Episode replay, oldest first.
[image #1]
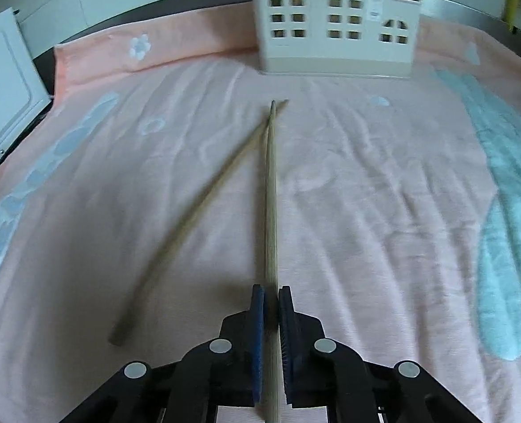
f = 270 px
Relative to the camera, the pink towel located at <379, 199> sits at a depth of 16.1 centimeters.
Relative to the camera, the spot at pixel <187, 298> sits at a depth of 13.5 centimeters.
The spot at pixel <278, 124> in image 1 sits 22.4 centimeters from the camera.
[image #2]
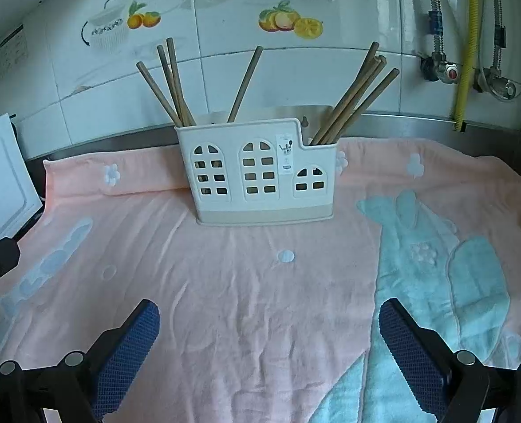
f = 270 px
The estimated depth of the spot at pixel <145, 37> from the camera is 37.0 centimeters.
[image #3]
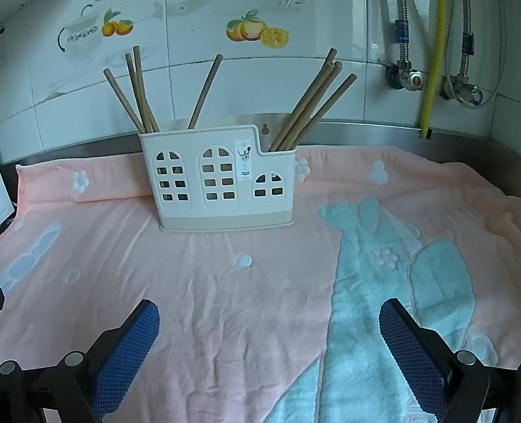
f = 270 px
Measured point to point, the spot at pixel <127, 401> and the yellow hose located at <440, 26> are 64.0 centimeters apart.
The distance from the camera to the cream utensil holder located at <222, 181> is 33.5 centimeters.
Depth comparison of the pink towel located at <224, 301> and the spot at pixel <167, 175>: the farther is the spot at pixel <167, 175>.
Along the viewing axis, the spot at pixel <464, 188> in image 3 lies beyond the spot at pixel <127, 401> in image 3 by 23.3 centimeters.
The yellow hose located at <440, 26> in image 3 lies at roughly 30.3 centimeters from the camera.
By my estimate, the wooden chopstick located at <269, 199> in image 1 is 17.0 centimeters from the camera.
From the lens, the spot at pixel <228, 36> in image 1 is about 34.5 centimeters away.
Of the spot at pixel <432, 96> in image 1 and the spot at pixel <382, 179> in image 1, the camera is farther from the spot at pixel <432, 96> in image 1.
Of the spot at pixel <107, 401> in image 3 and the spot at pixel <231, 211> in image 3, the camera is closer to the spot at pixel <107, 401> in image 3.
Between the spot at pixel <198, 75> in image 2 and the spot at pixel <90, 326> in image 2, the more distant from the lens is the spot at pixel <198, 75> in image 2.
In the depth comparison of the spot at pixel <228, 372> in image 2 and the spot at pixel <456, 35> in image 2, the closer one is the spot at pixel <228, 372> in image 2.
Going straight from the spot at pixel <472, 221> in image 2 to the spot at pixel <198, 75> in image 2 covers 49.3 centimeters.
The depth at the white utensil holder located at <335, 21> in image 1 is 23.6 centimeters.
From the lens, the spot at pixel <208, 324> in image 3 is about 23.9 centimeters away.
